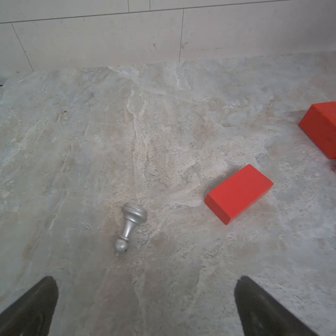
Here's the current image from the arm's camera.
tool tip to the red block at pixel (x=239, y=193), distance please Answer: 11.8 centimeters
